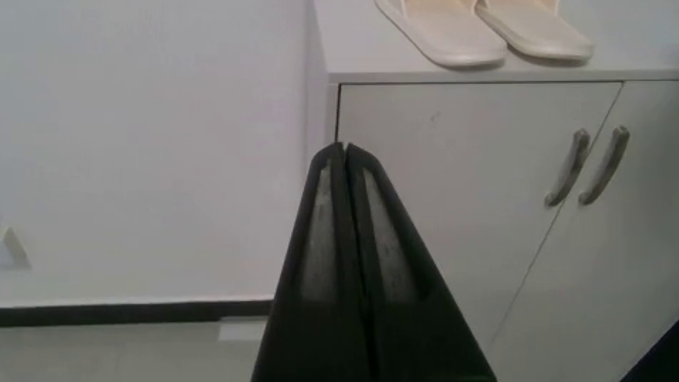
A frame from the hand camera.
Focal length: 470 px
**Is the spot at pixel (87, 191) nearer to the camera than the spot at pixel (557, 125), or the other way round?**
spot at pixel (557, 125)

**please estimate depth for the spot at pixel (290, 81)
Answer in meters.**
0.564

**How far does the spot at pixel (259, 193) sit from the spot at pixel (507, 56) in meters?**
0.424

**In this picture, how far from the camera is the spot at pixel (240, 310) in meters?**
0.839

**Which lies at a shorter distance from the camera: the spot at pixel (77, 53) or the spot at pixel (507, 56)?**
spot at pixel (507, 56)

